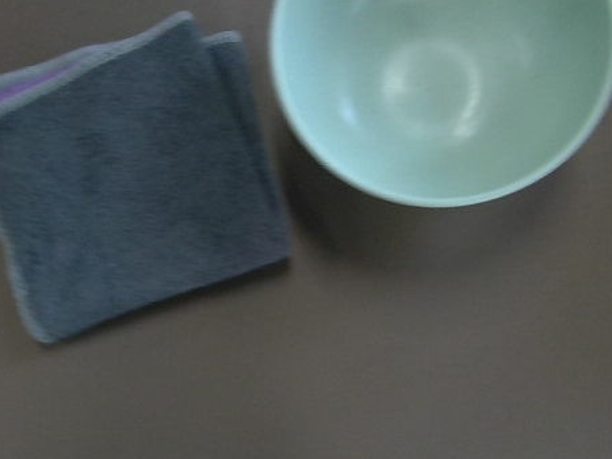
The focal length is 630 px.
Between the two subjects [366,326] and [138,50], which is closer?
[366,326]

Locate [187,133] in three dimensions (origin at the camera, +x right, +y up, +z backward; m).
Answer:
(-0.056, 0.045, -0.296)

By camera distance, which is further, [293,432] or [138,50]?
[138,50]

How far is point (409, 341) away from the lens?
0.277m

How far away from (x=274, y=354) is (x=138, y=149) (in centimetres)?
11.4

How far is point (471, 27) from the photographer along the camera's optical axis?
0.290m

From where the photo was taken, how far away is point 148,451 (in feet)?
0.908

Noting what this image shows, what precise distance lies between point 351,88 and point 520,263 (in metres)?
0.109

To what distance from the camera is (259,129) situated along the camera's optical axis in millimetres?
297

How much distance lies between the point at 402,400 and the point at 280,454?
0.059 metres

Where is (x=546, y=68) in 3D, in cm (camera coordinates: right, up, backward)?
(10.4, 7.0, -27.2)

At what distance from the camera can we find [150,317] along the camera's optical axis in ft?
0.937

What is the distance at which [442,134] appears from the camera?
0.935 ft

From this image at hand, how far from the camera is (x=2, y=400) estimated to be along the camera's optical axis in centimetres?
28.5

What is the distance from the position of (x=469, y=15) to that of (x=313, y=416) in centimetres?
19.5

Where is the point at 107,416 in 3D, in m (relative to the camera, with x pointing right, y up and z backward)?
(-0.089, -0.084, -0.280)

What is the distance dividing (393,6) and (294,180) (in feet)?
0.301

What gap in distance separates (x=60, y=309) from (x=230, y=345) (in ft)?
0.266

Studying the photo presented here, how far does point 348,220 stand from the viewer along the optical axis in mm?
286

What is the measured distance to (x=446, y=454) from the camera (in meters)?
0.270
